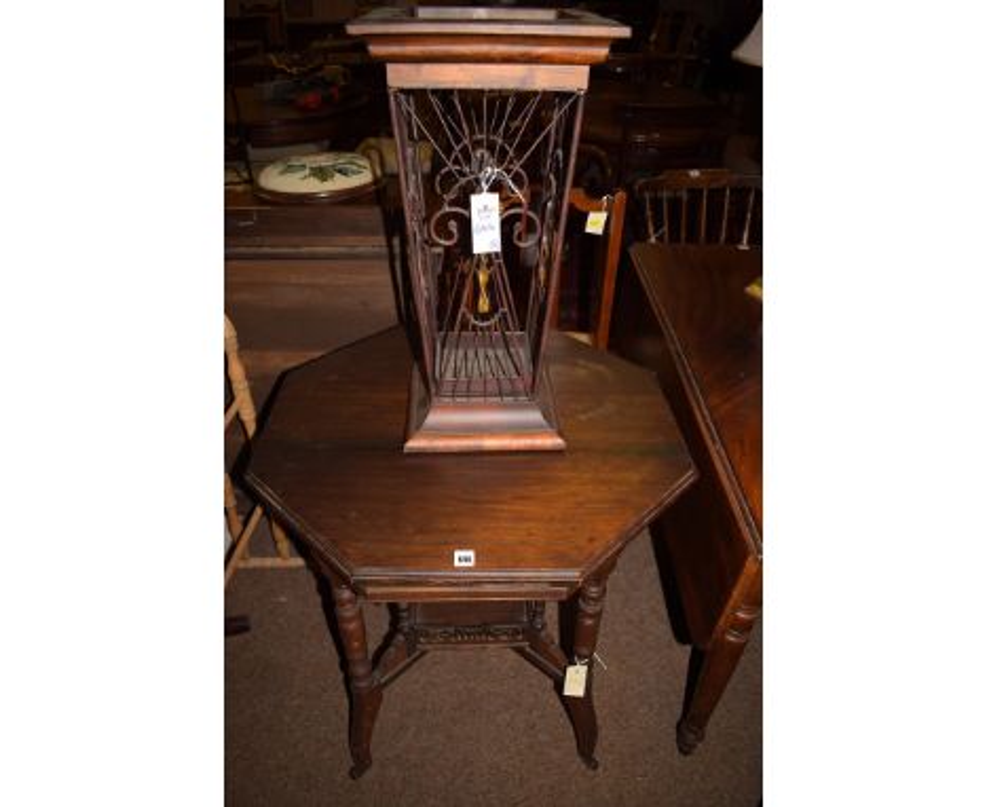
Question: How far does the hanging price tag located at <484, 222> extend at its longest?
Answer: Approximately 0.09 m

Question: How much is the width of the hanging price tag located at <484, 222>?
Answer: Approximately 0.04 m

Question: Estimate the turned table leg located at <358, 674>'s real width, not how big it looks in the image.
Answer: Approximately 0.05 m

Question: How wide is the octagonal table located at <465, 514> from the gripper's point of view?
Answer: Approximately 0.73 m

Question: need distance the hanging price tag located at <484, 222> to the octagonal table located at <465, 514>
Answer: Approximately 0.44 m

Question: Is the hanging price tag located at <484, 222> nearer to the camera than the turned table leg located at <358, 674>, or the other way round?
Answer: The hanging price tag

